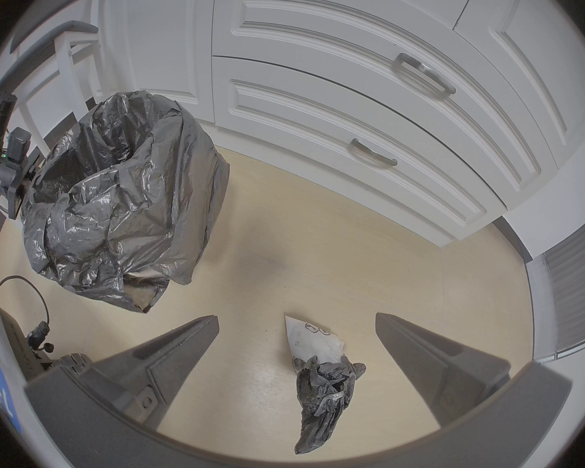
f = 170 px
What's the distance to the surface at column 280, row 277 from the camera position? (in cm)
33.5 cm
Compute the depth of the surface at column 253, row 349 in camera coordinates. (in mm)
263 mm
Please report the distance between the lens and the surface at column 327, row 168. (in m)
0.413 m
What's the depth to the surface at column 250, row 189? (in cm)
41.8 cm
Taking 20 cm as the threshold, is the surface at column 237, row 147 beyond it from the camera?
yes
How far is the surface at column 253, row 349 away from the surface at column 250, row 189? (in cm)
35.2 cm
